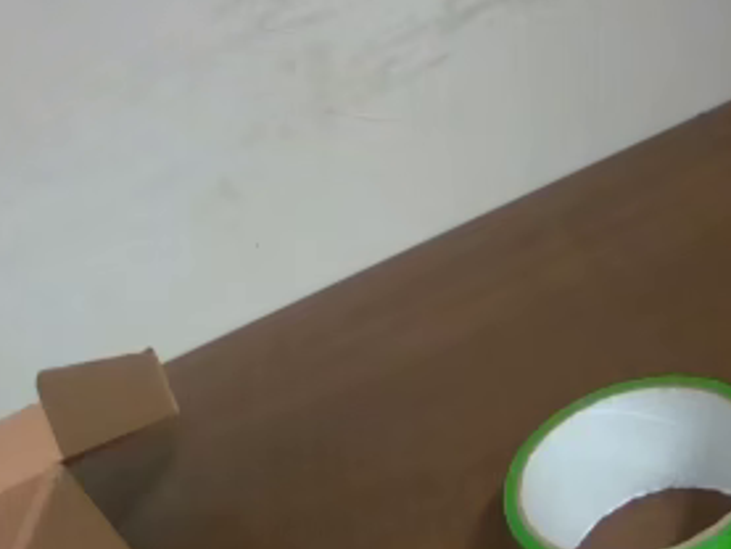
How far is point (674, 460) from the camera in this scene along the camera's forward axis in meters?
0.32

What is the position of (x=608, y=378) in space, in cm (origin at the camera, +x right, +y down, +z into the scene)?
(11.5, 5.0, 40.2)

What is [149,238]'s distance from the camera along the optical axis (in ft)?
2.04

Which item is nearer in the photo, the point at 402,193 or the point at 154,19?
the point at 154,19

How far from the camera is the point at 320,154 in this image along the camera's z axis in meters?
0.61

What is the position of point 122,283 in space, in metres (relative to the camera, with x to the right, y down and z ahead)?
(-0.179, 0.008, 0.634)

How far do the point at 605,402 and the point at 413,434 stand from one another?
144 mm

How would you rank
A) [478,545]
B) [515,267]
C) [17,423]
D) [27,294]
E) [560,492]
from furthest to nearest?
[27,294]
[515,267]
[17,423]
[478,545]
[560,492]

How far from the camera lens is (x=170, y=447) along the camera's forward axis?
0.54m

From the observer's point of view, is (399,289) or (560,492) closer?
(560,492)

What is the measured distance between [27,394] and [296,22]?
351 millimetres

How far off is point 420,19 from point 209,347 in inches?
10.99

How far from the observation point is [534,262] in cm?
53.3

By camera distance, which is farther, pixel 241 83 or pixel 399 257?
pixel 399 257

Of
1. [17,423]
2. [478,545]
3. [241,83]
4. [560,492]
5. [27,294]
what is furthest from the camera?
[27,294]

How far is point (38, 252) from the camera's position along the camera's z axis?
0.62 metres

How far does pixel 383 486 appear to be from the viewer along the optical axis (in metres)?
0.41

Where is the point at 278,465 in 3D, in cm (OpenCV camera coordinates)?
(-4.8, 10.5, 46.3)

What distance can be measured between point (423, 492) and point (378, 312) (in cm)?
19.5

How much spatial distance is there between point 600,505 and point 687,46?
0.39 meters

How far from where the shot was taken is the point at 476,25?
22.84 inches

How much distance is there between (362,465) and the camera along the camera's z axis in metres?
0.43

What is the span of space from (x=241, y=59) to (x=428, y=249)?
0.18 meters
